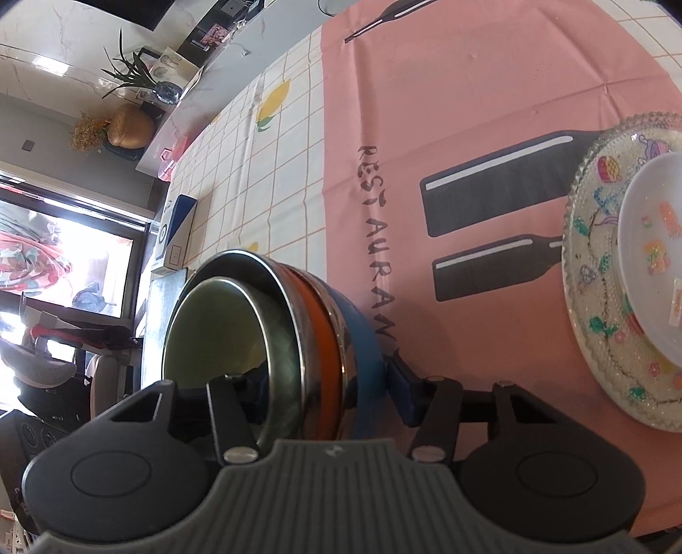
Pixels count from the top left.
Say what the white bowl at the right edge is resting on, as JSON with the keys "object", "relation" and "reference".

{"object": "white bowl", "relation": "on", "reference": "decorated plate"}

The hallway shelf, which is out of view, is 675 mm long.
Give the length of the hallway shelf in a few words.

675 mm

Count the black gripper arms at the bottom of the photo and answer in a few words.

two arms

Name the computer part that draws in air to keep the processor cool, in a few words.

a cooling fan

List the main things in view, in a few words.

nested bowls, pink mat, patterned plate, white bowl, small box, plant, gripper

For this photo, is point x=499, y=372 or the pink mat near x=469, y=107 closer to the camera? Answer in JSON.

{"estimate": "point x=499, y=372"}

Work out how far point x=301, y=352 is from the camera's viewpoint. (Unit: mm) Answer in JSON.

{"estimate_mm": 101}

